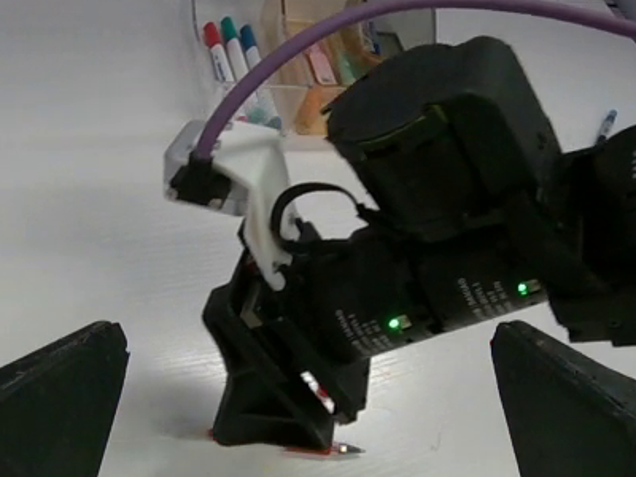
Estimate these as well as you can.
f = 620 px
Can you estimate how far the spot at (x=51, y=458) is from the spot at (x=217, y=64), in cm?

It's about 48.6 cm.

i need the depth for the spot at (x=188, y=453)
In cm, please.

The camera is 38.0 cm from the spot at (x=188, y=453).

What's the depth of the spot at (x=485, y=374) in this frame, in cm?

Its depth is about 47.9 cm.

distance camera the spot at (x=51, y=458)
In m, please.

Approximately 0.112 m.

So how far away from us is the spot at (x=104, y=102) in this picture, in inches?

I'd estimate 19.9 in.

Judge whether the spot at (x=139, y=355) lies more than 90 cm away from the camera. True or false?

False

